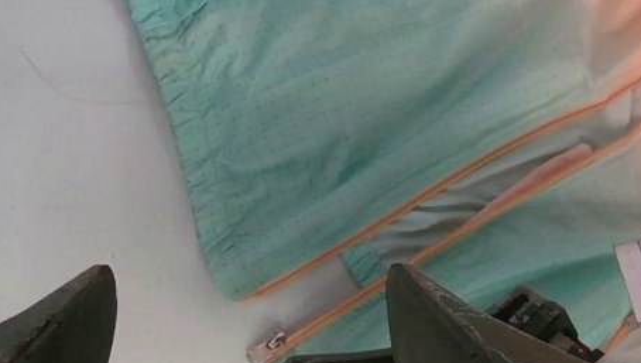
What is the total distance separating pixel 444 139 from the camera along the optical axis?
40.3 cm

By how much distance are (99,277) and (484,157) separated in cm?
34.3

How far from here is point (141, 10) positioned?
13.43 inches

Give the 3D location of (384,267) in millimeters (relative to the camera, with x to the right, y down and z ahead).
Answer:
(40, 55, 392)

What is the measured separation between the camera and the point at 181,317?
33.3 cm

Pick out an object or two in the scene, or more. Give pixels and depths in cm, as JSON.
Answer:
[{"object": "slider", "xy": [267, 350], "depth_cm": 35.1}, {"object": "teal hem", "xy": [188, 140], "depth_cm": 34.3}]

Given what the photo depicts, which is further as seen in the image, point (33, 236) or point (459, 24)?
point (459, 24)

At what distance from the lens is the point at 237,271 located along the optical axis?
0.334 metres

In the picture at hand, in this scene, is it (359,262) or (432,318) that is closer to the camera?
(432,318)

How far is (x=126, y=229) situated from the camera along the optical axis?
12.85 inches

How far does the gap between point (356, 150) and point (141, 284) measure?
15.4cm

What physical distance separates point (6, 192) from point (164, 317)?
107 mm

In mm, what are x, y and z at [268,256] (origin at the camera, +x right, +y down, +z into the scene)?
(-30, 43, 342)

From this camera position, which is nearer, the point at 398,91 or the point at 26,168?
the point at 26,168

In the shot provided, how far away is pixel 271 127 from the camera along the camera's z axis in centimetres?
36.3

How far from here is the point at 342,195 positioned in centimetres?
35.8

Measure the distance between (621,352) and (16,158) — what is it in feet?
0.962

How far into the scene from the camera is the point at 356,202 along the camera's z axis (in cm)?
36.2
